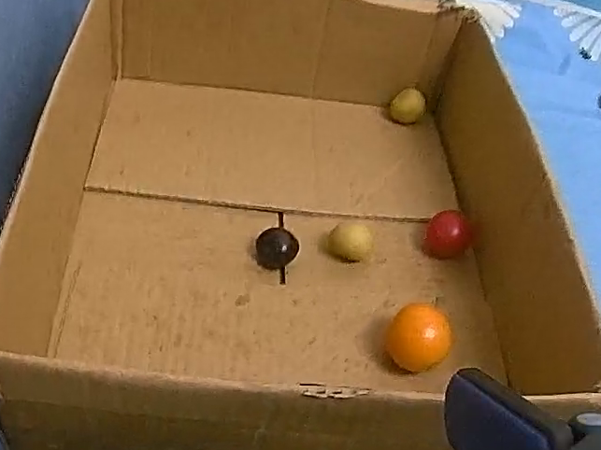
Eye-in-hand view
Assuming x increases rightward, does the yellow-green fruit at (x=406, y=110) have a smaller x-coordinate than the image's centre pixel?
no

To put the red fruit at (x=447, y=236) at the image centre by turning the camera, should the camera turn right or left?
right

